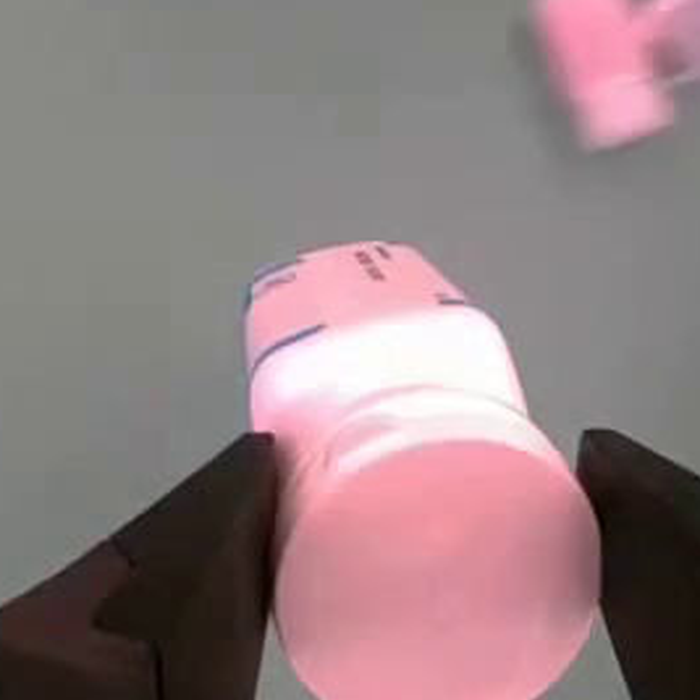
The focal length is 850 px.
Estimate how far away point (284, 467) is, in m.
0.10
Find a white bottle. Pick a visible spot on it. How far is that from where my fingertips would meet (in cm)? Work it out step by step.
Where the fingertips would meet: at (423, 462), depth ≈ 10.9 cm
White bottle: at (439, 536), depth ≈ 9.0 cm
Forward = object depth - fingertip depth = 9.0 - 10.9 = -1.9 cm
Right of the fingertips ≈ 0.0 cm
Down from the fingertips ≈ 0.5 cm
Total distance = √(forward² + right² + down²) = √((-1.9)² + 0.0² + 0.5²) = 2.0 cm
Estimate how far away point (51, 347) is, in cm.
28.2
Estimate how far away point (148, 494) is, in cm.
28.3
